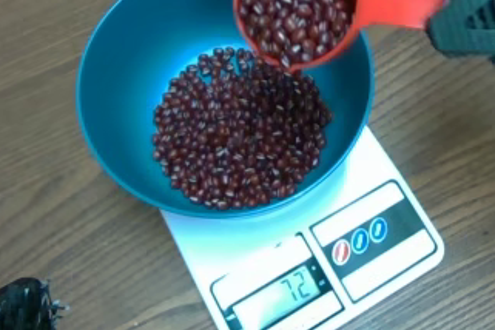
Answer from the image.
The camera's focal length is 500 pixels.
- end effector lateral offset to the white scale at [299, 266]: 0.3cm to the right.
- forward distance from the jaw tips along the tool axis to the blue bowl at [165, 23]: 25.8cm.
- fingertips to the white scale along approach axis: 17.9cm.
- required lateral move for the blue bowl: Left.
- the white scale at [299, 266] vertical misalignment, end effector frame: 14.7cm down.
